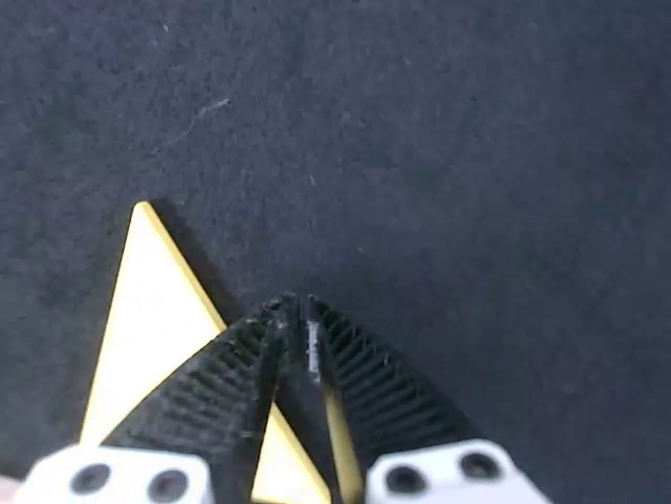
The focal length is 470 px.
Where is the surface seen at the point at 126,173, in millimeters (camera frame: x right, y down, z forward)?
(-56, -19, 131)

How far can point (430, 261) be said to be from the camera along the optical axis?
142mm

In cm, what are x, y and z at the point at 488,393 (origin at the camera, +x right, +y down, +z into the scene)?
(5.0, 4.7, 15.2)

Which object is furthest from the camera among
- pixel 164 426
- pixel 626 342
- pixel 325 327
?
pixel 626 342

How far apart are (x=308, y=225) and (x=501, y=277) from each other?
0.199 ft

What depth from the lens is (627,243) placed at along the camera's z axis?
0.146 m

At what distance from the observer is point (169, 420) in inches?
3.36

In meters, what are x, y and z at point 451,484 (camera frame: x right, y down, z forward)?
(0.018, 0.036, 0.072)

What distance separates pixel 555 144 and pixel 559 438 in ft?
0.310

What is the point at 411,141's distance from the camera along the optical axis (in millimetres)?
136

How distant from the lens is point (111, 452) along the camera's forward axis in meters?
0.076

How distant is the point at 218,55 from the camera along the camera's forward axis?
128 millimetres

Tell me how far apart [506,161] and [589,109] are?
28 mm

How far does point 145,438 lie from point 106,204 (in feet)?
0.241

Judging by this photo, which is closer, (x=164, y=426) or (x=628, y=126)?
(x=164, y=426)

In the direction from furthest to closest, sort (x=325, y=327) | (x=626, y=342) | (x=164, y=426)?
(x=626, y=342) → (x=325, y=327) → (x=164, y=426)

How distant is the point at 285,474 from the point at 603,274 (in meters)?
0.114

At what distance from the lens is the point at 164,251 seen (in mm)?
131

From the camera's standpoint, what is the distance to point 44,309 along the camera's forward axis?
0.135 metres

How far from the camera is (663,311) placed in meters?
0.152

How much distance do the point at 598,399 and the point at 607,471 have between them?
0.027 meters

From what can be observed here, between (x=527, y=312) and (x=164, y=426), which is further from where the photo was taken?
(x=527, y=312)

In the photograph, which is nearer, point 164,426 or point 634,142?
point 164,426
